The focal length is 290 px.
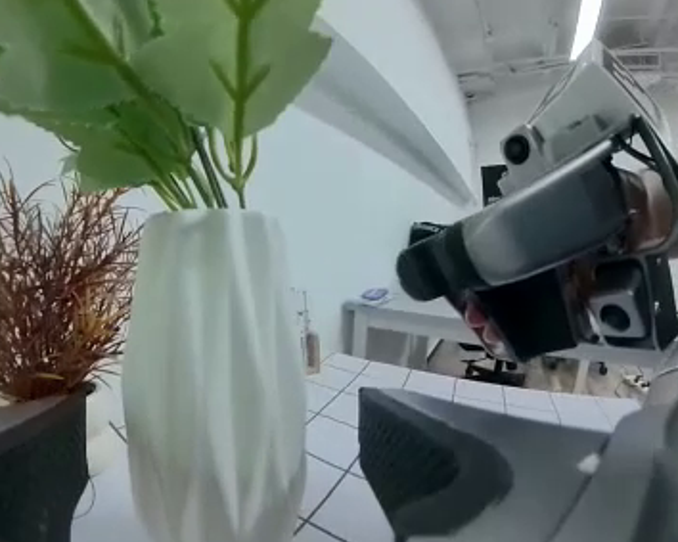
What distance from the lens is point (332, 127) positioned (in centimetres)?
88.3

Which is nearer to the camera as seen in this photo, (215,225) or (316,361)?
(215,225)

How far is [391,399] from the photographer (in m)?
0.084

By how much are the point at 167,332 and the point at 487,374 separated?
211.1 cm

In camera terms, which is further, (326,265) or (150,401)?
(326,265)

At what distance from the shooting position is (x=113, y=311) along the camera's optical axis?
0.167 metres

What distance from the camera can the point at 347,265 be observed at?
0.991 m

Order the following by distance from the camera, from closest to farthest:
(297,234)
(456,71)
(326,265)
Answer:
(297,234) < (326,265) < (456,71)

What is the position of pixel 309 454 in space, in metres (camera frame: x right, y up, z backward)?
(-0.018, -0.173, -0.253)

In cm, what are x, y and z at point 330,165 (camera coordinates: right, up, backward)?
(-1.6, 32.1, -87.2)

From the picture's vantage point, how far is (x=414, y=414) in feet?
0.242

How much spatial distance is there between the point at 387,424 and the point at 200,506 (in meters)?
0.063

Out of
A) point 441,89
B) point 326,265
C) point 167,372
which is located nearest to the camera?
point 167,372

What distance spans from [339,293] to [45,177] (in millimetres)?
841

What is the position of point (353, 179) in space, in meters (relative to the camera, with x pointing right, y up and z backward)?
(0.059, 0.316, -1.007)

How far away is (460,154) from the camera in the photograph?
250.6 cm

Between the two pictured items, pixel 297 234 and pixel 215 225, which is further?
pixel 297 234

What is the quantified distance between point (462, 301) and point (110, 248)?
0.744ft

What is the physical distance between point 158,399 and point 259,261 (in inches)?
1.98

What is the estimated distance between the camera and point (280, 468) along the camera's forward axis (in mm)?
85

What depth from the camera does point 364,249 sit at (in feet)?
3.633

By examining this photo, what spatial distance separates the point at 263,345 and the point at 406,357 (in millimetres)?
1774

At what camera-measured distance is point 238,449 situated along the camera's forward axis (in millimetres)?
73
